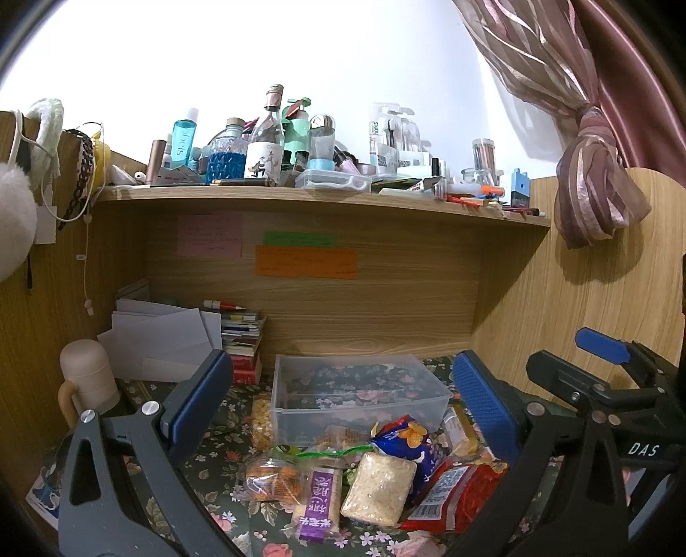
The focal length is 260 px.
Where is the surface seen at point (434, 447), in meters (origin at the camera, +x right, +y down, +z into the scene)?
(0.107, 0.201, 0.249)

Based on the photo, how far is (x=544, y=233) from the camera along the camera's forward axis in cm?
38.5

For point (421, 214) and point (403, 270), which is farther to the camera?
point (403, 270)

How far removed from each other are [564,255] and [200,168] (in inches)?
26.15

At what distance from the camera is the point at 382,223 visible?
0.536 meters

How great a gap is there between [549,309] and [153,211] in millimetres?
802

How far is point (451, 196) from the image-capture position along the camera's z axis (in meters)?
0.381

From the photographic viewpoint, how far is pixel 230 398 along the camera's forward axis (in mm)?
360

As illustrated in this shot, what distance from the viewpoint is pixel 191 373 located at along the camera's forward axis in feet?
1.240

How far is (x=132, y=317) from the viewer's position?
327 millimetres

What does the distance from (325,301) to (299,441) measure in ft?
0.976

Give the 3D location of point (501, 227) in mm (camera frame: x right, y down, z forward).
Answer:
(356, -112, 509)

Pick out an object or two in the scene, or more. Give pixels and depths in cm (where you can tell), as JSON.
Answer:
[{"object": "shelf", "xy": [300, 198], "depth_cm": 29.5}, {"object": "seemingly empty clear bin", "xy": [358, 405]}]

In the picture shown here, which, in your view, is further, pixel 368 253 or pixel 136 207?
pixel 368 253

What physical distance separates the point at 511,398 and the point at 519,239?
1.677 ft

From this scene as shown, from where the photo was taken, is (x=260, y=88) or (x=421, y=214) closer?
(x=421, y=214)

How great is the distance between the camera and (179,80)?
408 millimetres

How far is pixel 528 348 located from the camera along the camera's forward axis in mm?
415
